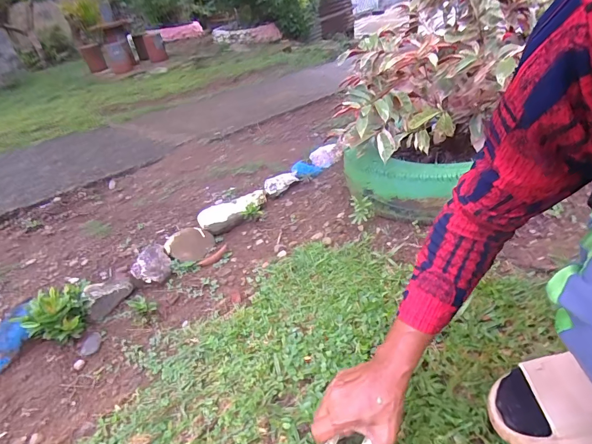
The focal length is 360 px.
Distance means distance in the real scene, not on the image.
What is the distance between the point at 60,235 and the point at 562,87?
4.608 feet

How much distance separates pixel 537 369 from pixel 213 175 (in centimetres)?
126.4

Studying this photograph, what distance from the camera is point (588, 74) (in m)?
0.186

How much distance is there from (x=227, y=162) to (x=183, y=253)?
30.18 inches

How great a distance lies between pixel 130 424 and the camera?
21.00 inches

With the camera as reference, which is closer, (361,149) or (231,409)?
(231,409)

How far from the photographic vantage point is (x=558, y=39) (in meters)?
0.194

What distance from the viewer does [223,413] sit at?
523 mm

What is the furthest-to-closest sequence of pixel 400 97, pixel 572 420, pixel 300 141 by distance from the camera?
1. pixel 300 141
2. pixel 400 97
3. pixel 572 420

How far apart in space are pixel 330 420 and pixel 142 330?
46.8 centimetres

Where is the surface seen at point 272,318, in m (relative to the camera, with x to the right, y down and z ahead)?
(-0.045, 0.182, 0.679)

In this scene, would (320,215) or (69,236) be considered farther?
(69,236)

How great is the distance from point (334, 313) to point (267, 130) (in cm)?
155.8

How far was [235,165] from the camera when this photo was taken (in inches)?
61.18

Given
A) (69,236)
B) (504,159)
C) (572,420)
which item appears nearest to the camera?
(504,159)

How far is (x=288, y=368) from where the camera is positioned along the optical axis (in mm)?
572

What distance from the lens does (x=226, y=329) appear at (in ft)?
2.208

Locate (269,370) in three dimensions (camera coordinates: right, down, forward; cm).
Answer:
(-4.3, 23.8, 57.6)

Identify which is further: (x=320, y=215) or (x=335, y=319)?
(x=320, y=215)

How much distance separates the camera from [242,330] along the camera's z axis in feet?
2.177

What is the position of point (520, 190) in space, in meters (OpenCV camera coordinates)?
(0.191, -0.027, 0.305)

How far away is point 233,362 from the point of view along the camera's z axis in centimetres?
60.4

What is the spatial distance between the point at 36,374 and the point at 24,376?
0.069ft
